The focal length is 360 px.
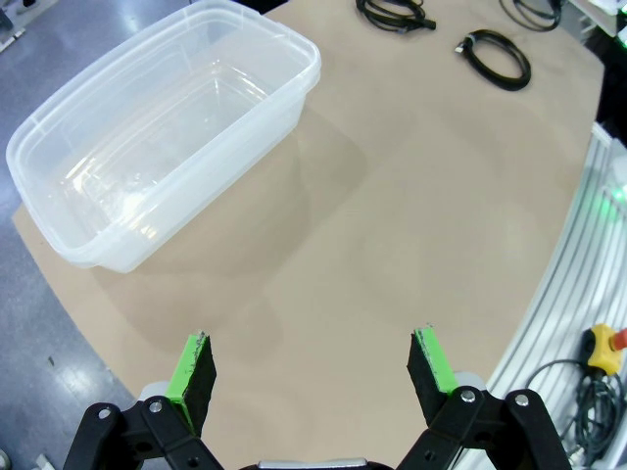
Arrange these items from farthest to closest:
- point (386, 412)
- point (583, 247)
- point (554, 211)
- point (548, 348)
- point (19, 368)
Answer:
point (19, 368) > point (583, 247) > point (548, 348) > point (554, 211) > point (386, 412)

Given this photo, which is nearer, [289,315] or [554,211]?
[289,315]

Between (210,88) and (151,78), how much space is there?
8.4cm

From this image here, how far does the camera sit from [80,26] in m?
1.684

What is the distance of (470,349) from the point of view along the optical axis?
36.2cm

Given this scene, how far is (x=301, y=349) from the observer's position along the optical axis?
349 millimetres

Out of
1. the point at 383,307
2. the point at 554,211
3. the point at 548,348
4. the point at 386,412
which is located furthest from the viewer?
the point at 548,348

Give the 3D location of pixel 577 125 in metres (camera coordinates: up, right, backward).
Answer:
(0.221, 0.506, -0.518)

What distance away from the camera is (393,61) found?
0.509 metres

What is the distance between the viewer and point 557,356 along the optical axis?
512 mm

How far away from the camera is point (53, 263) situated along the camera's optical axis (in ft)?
1.155

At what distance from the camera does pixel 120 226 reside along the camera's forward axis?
0.261 meters

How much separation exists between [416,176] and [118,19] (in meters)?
2.335

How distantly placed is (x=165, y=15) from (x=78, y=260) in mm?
2200

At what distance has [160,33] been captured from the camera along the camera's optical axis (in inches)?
13.99

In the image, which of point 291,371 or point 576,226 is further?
point 576,226

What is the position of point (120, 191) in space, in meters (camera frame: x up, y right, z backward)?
(0.060, -0.233, -0.383)

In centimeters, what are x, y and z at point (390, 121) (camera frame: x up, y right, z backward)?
(16.4, 10.6, -46.1)

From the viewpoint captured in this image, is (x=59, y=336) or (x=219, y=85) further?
(x=59, y=336)

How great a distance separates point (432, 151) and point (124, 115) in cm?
41.6

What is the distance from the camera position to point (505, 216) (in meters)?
0.426

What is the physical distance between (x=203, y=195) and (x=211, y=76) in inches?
8.10

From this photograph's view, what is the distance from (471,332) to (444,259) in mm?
91
